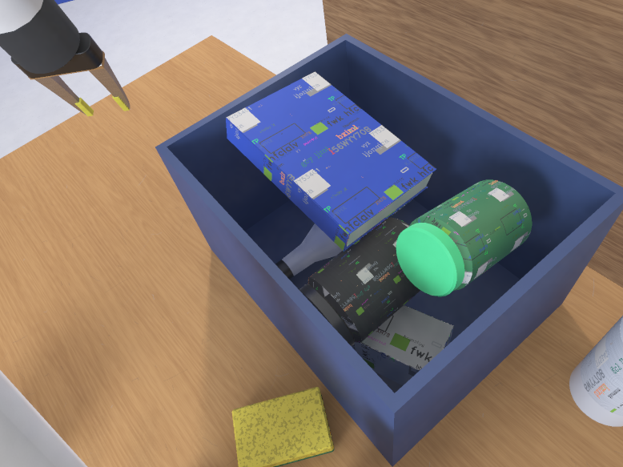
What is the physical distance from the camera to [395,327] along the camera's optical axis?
537mm

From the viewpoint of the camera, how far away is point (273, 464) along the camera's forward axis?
52.5cm

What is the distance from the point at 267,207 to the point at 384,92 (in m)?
0.249

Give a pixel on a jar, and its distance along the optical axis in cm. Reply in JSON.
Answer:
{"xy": [362, 283], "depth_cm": 47.6}

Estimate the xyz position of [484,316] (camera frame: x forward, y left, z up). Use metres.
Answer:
(0.382, -0.140, -0.067)

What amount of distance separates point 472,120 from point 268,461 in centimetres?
44.3

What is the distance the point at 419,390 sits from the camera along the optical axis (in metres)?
0.355

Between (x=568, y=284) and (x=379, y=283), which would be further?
(x=568, y=284)

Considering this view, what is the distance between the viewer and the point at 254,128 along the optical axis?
1.748 ft

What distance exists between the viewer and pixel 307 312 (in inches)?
15.95

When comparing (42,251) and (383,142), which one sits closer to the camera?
(383,142)

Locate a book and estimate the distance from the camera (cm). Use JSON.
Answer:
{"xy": [329, 158], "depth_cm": 51.9}

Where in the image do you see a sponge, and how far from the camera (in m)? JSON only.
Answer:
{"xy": [281, 431], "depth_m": 0.540}

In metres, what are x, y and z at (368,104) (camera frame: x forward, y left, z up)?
(0.680, -0.083, 0.186)

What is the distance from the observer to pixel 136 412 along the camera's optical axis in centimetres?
59.9

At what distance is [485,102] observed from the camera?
106.2cm

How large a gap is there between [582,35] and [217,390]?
0.821 metres

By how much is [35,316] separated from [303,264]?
16.33 inches

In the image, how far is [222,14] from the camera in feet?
7.992

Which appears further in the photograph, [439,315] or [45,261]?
[45,261]
